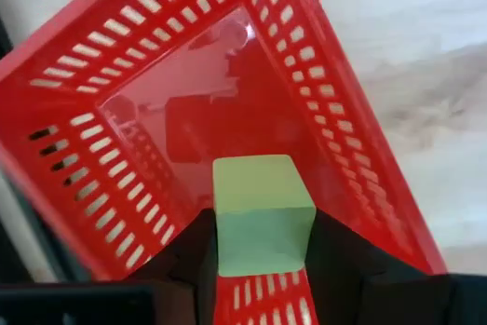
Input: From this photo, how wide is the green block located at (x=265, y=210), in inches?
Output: 1.1
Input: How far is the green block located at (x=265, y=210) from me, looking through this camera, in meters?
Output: 0.088
